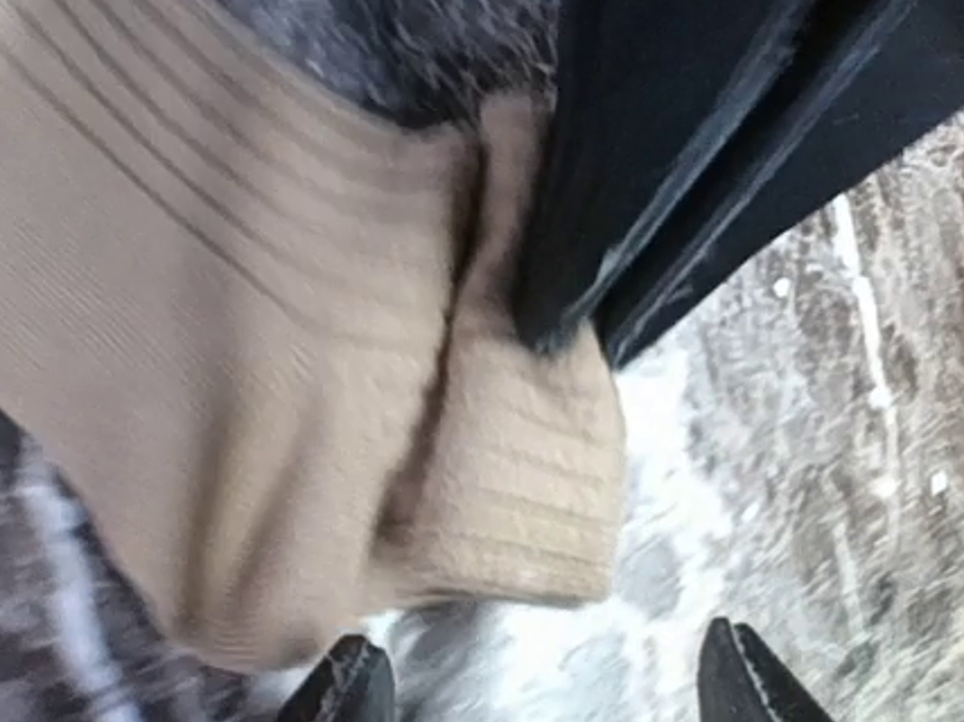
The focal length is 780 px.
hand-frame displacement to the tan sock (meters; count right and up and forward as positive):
(-0.05, +0.04, +0.04)
